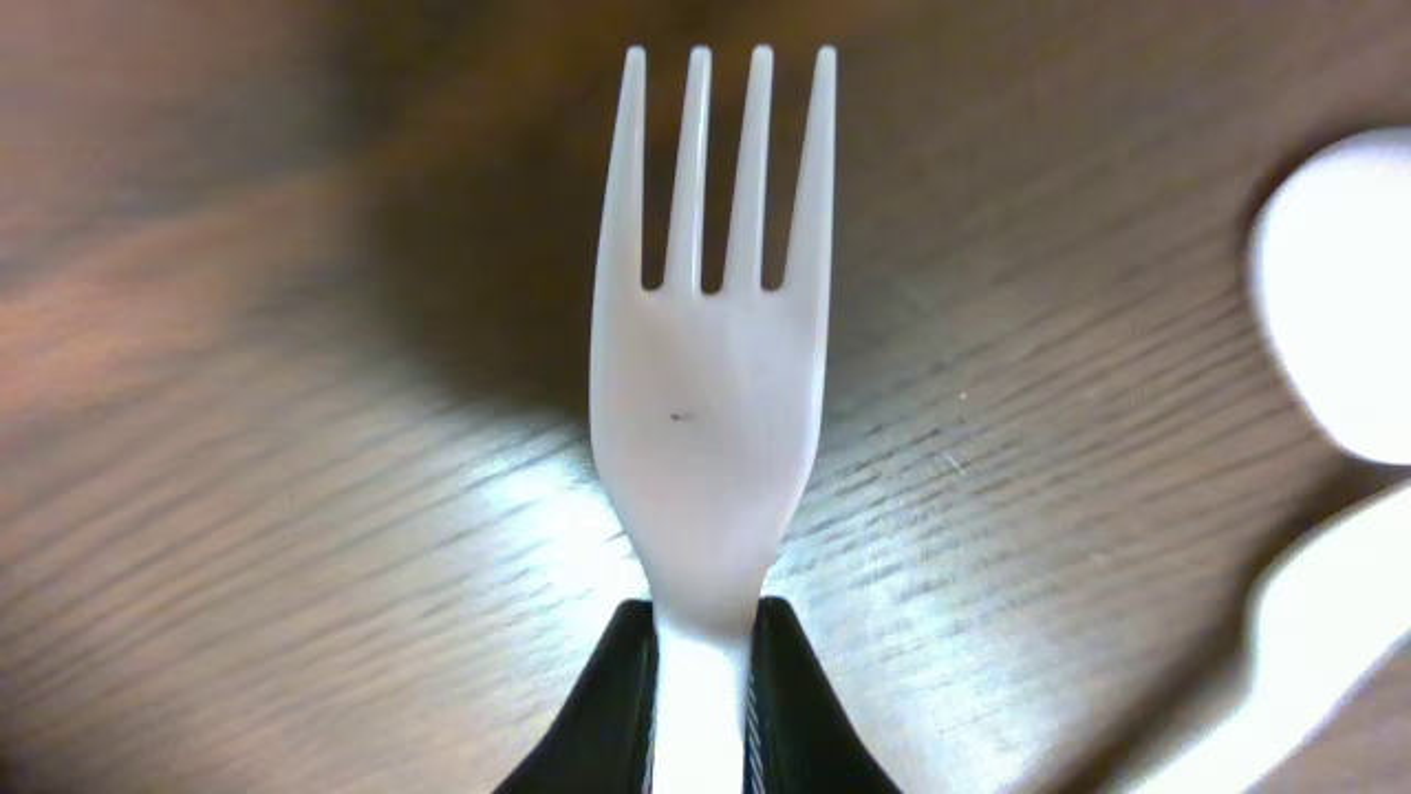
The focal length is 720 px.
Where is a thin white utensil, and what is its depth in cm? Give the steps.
Pixel: (708, 360)
Edge pixels: (591, 412), (818, 425)
Apparent span = √((818 - 591)² + (425 - 412)²) = 227 px
Actual span ≈ 2.8 cm
Depth = focal length · actual span / apparent span = 720 · 2.8 / 227 = 8.9 cm
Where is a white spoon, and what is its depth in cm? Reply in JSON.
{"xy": [1330, 243], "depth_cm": 9.0}
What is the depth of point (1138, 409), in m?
0.104
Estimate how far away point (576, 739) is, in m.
0.061
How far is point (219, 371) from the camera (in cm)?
9.8
